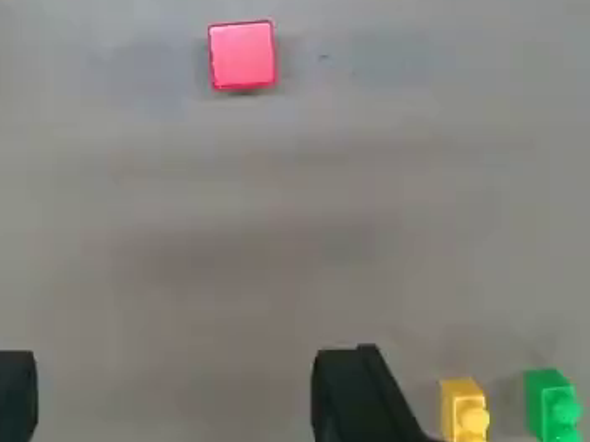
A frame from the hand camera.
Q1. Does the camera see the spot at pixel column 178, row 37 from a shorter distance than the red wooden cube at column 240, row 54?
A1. no

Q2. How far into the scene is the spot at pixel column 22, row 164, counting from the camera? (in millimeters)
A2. Around 589 millimetres.

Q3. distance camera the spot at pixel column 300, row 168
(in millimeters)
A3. Roughly 623 millimetres from the viewpoint.

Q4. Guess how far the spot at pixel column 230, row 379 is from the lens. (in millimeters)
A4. Estimated at 670 millimetres.

